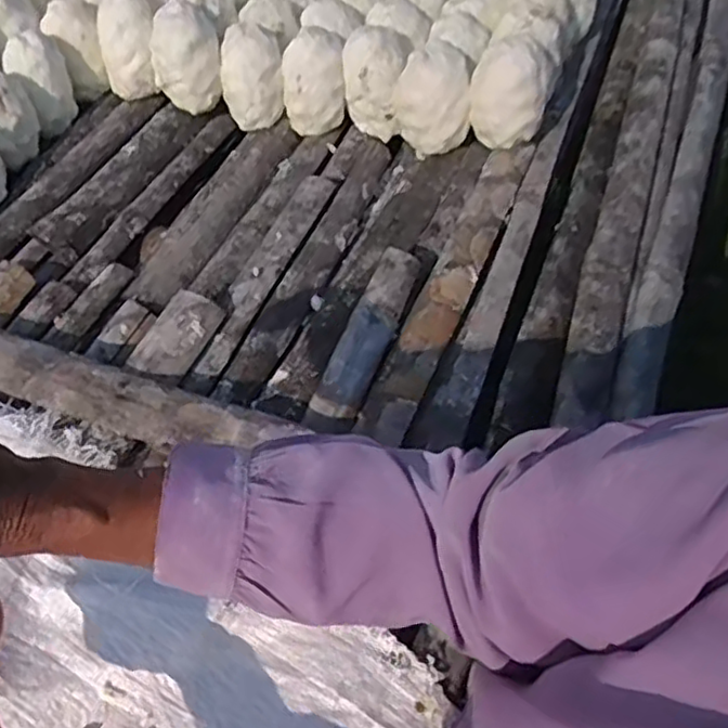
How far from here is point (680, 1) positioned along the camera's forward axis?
38.02 inches

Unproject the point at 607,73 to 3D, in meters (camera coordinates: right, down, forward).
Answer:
(0.311, -0.376, 0.970)

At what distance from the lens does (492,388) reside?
628 mm

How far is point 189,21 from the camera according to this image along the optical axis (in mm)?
787

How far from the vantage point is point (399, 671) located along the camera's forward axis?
1.513 feet

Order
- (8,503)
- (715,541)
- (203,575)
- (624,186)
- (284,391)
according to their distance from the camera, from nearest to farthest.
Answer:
1. (715,541)
2. (8,503)
3. (203,575)
4. (284,391)
5. (624,186)

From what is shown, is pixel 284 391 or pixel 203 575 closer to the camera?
pixel 203 575

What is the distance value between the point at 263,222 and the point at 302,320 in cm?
14.4

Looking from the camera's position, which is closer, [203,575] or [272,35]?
[203,575]

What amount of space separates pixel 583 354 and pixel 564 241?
0.17 metres

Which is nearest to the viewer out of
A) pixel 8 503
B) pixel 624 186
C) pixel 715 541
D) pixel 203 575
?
pixel 715 541

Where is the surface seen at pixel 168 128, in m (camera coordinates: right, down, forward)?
(-0.234, -0.279, 0.827)

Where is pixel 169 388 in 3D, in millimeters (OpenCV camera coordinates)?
(-166, 21, 584)

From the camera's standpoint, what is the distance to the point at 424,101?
0.78 m

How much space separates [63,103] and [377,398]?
53.4cm

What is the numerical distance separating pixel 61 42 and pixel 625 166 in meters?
0.66

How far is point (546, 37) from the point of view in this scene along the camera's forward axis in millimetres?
786

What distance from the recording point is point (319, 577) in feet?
1.09

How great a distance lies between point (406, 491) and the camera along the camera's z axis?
34.0 centimetres

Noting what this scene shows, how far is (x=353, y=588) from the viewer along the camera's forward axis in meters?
0.34

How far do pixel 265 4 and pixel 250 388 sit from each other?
1.585 ft

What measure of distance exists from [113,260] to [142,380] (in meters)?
0.20
